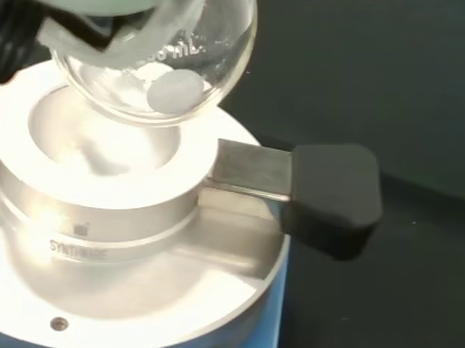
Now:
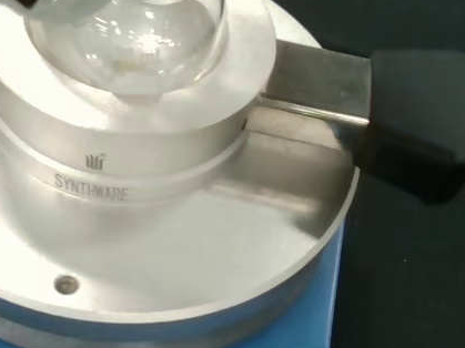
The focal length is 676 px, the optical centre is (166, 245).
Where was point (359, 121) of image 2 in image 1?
[282, 197]
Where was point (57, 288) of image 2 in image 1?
[52, 327]
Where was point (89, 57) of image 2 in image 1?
[77, 154]
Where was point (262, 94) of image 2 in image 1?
[208, 178]
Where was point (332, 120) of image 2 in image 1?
[262, 197]
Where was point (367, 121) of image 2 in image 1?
[288, 197]
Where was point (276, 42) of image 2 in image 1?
[218, 140]
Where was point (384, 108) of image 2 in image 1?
[301, 187]
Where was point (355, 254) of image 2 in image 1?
[300, 312]
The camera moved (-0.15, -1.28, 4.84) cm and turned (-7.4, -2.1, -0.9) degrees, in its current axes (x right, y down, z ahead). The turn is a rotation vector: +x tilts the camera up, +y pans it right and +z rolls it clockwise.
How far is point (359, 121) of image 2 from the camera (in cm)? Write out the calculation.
In image 1: (282, 197)
Lens distortion: small
With the camera's turn undone = (282, 197) rotated by (7.4, 2.1, 0.9) degrees = (311, 109)
Parallax in x = 311 - 359 = -48 px
Pixels from centre = 311 - 166 = 145 px
Depth = (focal length * move right - pixels from centre * move ahead) / parallax = (676 * (-0.15) - 145 * 4.84) / (-48) = (-101.4 - 701.8) / (-48) = -803.2 / (-48) = 16.7 cm
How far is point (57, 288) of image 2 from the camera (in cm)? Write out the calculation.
In image 1: (52, 327)
Lens distortion: small
With the camera's turn undone = (52, 327) rotated by (7.4, 2.1, 0.9) degrees = (78, 237)
Parallax in y = 237 - 288 = -51 px
Pixels from centre = 237 - 245 = -8 px
Depth = (focal length * move down - pixels from centre * move ahead) / parallax = (676 * (-1.28) - (-8) * 4.84) / (-51) = (-865.28 - (-38.72)) / (-51) = -826.56 / (-51) = 16.2 cm
